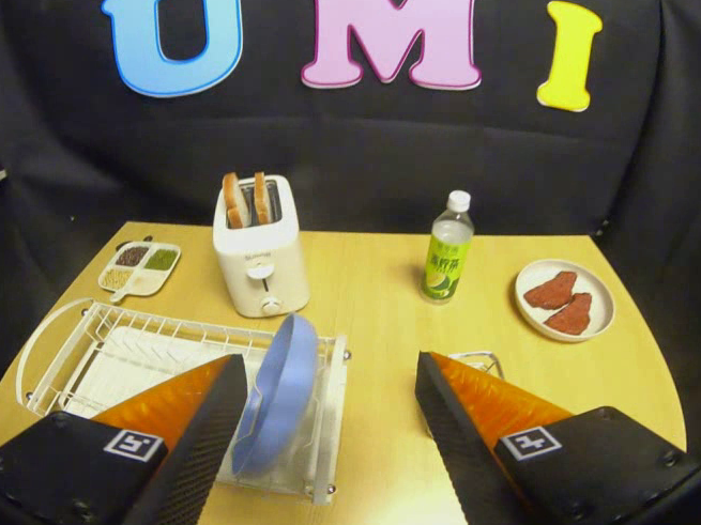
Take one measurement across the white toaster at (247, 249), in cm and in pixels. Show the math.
True size ≈ 11.4 cm
Opposite edges: (217, 254), (298, 241)
Size in pixels = √((298 − 217)² + (254 − 241)²) = 82 px
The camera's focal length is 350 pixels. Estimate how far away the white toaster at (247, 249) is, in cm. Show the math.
Depth = focal length × true size ÷ size in pixels = 350 × 11.4 ÷ 82 = 48.7 cm
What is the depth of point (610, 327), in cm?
44.9
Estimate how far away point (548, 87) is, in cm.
61.1
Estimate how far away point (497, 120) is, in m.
0.66
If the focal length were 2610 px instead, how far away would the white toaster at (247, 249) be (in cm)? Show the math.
Depth = focal length × true size ÷ size in pixels = 2610 × 11.4 ÷ 82 = 362.9 cm
